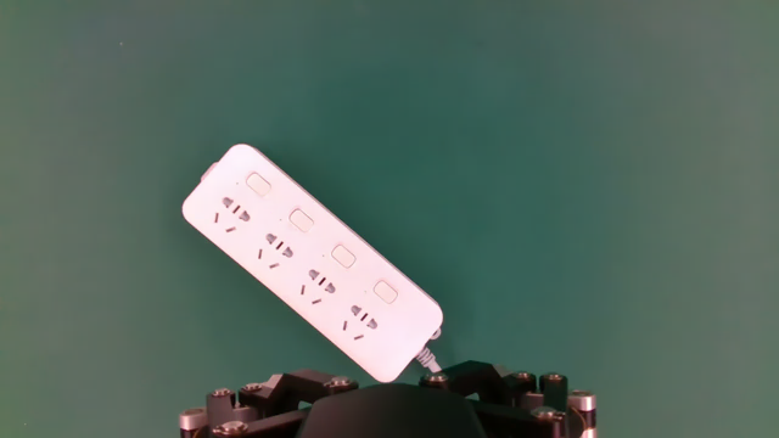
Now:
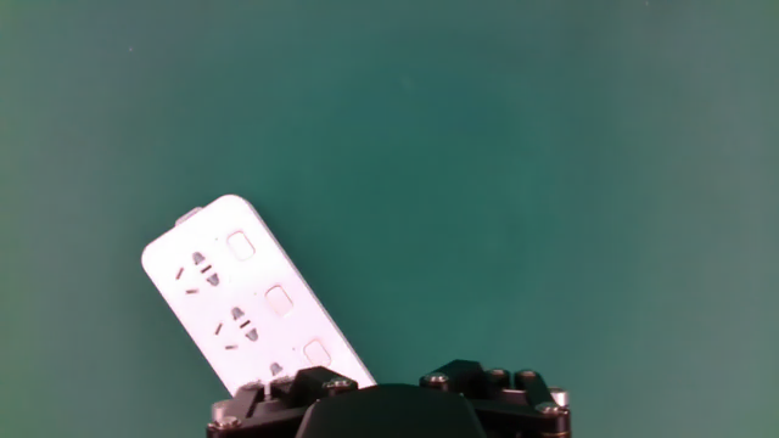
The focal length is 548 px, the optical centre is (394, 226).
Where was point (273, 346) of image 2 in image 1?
[306, 257]
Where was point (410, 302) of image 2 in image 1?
[410, 198]
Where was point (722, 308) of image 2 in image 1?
[678, 139]
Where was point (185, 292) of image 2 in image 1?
[225, 231]
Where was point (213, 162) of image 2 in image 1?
[217, 121]
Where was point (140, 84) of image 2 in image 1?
[139, 70]
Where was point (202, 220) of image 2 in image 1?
[221, 171]
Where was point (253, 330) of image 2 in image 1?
[287, 248]
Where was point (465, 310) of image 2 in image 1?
[457, 194]
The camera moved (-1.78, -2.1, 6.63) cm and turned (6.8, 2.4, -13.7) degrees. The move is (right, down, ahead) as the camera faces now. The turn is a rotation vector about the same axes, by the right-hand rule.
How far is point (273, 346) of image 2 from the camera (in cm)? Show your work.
Same point in image 1: (306, 257)
Lens distortion: small
Corrected for the turn = (306, 257) rotated by (-6.8, -2.4, 13.7) degrees = (269, 298)
Disparity in y = 298 - 346 = -48 px
Pixels from centre = 298 - 226 = 72 px
Depth = (focal length * move down - pixels from centre * move ahead) / disparity = (548 * (-2.1) - 72 * 6.63) / (-48) = (-1150.8 - 477.36) / (-48) = -1628.16 / (-48) = 33.9 cm
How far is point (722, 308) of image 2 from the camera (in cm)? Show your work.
Same point in image 1: (678, 139)
Lens distortion: small
Corrected for the turn = (678, 139) rotated by (-6.8, -2.4, 13.7) degrees = (653, 270)
Disparity in x = 653 - 722 = -69 px
Pixels from centre = 653 - 394 = 259 px
Depth = (focal length * move right - pixels from centre * move ahead) / disparity = (548 * (-1.78) - 259 * 6.63) / (-69) = (-975.44 - 1717.17) / (-69) = -2692.61 / (-69) = 39.0 cm
